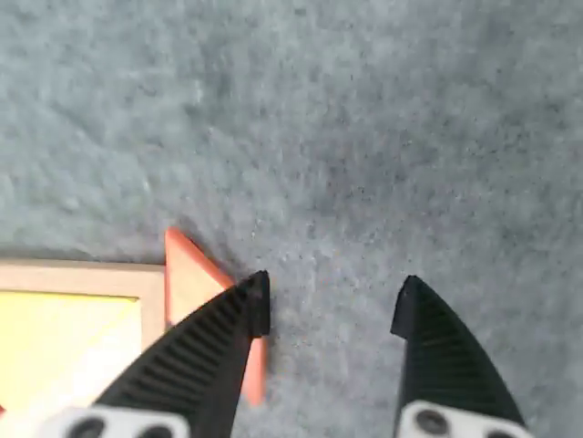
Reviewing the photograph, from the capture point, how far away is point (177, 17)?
15.0cm

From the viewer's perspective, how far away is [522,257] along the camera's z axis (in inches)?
6.27

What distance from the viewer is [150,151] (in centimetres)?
15.6

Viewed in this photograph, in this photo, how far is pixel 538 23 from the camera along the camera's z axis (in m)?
0.147

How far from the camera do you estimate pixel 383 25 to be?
0.487 ft

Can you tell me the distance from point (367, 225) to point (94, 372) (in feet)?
0.395

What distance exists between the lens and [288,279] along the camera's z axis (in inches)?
6.39

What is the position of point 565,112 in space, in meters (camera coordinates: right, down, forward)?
(0.097, -0.039, 0.151)

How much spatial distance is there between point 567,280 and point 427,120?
83 mm

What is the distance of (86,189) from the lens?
0.520ft

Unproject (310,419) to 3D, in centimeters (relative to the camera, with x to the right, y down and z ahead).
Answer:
(0.4, 8.2, 17.0)

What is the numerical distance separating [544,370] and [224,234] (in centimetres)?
13.9

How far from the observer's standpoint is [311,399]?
0.169 m

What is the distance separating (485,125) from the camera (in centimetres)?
15.2

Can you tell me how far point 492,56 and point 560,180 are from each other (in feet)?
0.173

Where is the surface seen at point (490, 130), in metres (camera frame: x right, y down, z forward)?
(0.071, -0.033, 0.153)

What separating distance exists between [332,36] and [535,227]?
105mm

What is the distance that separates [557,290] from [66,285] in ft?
0.619
